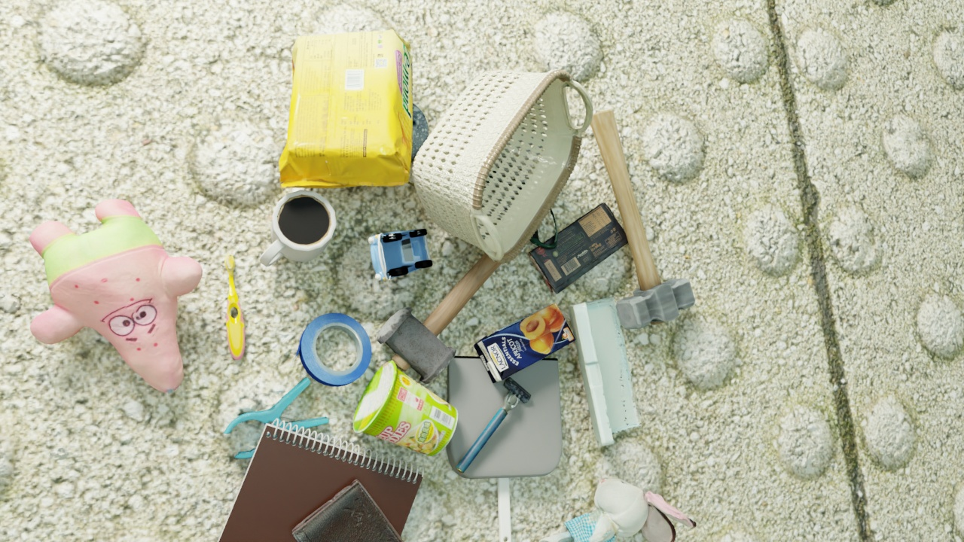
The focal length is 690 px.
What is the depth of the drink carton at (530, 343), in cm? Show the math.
Edges: (485, 363), (565, 319)
Real size ~ 12.7 cm
Apparent size = sqrt((565 - 485)**2 + (363 - 319)**2) = 91 px
Depth = focal length * real size / apparent size = 690 * 12.7 / 91 = 96.3 cm
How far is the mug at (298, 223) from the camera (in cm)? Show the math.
Edges: (260, 262), (329, 203)
Real size ~ 11.4 cm
Apparent size = sqrt((329 - 260)**2 + (262 - 203)**2) = 91 px
Depth = focal length * real size / apparent size = 690 * 11.4 / 91 = 86.4 cm
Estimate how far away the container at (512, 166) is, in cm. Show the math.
Edges: (562, 70), (452, 236)
Real size ~ 25.8 cm
Apparent size = sqrt((562 - 452)**2 + (236 - 70)**2) = 199 px
Depth = focal length * real size / apparent size = 690 * 25.8 / 199 = 89.5 cm
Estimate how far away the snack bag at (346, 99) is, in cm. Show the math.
Edges: (348, 32), (347, 186)
Real size ~ 19.5 cm
Apparent size = sqrt((348 - 347)**2 + (186 - 32)**2) = 154 px
Depth = focal length * real size / apparent size = 690 * 19.5 / 154 = 87.4 cm
